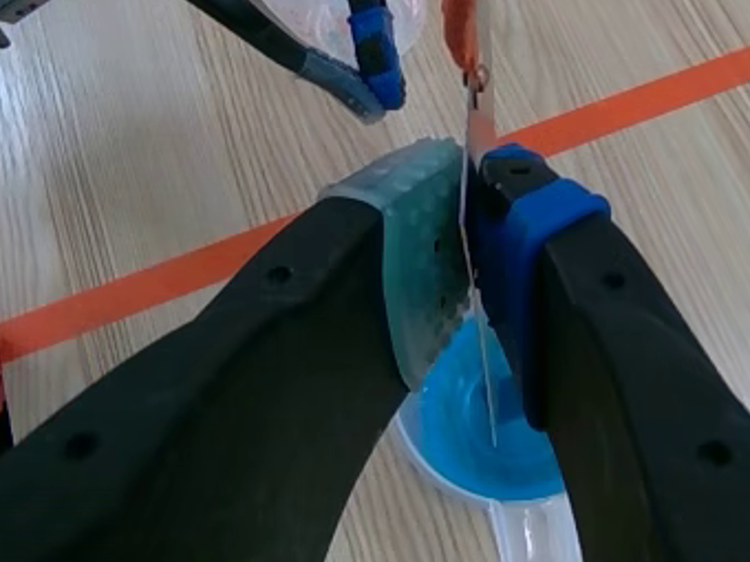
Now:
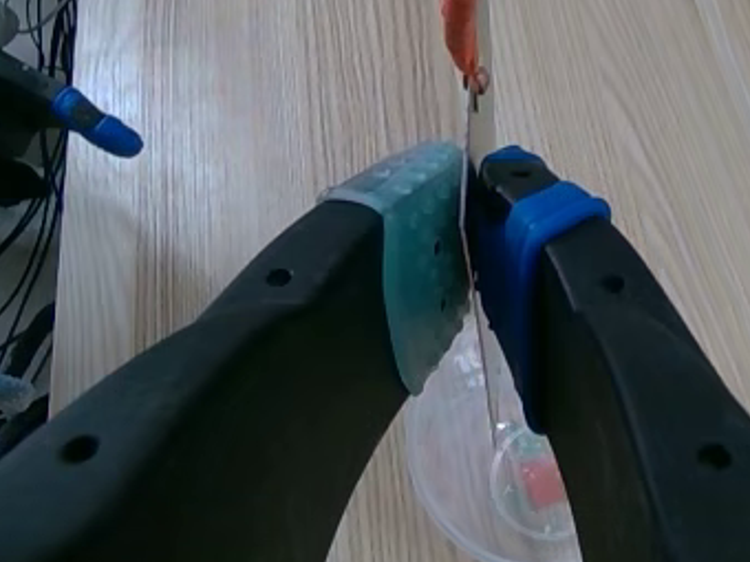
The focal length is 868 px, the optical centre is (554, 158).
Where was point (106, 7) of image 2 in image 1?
out of view
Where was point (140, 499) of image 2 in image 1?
on the gripper
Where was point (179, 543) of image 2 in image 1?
on the gripper
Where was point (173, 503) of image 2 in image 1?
on the gripper
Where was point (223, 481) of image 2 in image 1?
on the gripper
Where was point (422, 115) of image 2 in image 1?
out of view
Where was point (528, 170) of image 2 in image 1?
on the gripper
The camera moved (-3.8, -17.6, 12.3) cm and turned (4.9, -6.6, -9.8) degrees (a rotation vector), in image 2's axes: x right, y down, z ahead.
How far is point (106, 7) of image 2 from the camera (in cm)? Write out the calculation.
In image 1: out of view, so can't triangulate
Depth ≈ 50.2 cm
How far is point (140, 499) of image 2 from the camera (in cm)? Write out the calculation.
In image 1: it moves with the camera, so can't triangulate
Depth ≈ 6.1 cm
